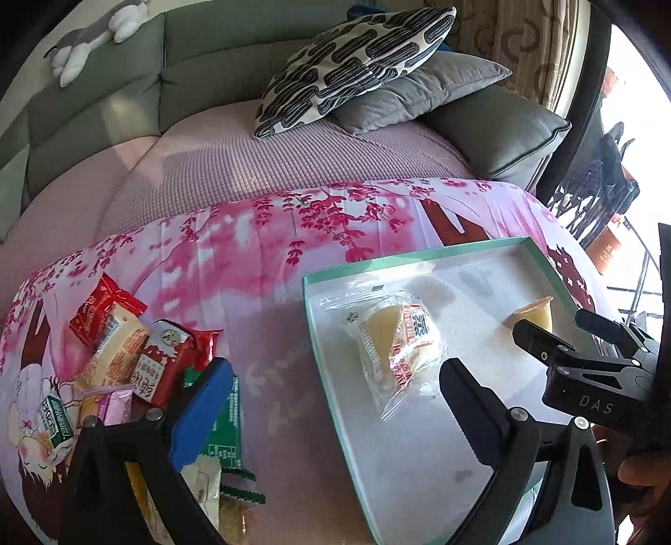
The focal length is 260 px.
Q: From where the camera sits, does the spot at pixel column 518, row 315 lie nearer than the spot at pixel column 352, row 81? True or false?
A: true
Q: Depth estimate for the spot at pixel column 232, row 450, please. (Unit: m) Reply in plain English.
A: About 0.135 metres from the camera.
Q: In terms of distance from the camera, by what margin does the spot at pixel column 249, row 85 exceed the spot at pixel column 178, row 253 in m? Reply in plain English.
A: 0.323 metres more distance.
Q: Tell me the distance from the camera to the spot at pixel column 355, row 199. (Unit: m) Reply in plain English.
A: That's 0.306 metres.
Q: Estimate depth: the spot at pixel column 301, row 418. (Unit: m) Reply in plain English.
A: Somewhere near 0.173 metres.
